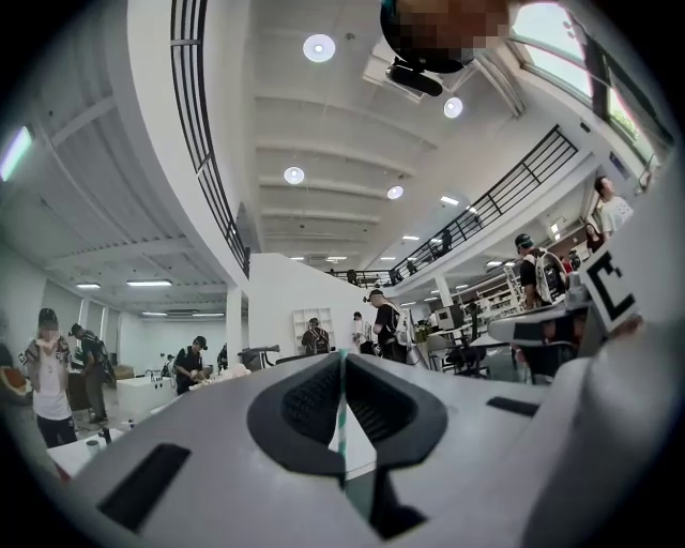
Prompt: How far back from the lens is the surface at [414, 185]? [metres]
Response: 6.18

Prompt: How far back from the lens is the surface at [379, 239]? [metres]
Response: 9.13

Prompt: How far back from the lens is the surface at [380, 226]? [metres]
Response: 8.75

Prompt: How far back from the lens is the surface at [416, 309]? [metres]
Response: 8.43

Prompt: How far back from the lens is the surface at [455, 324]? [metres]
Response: 2.87

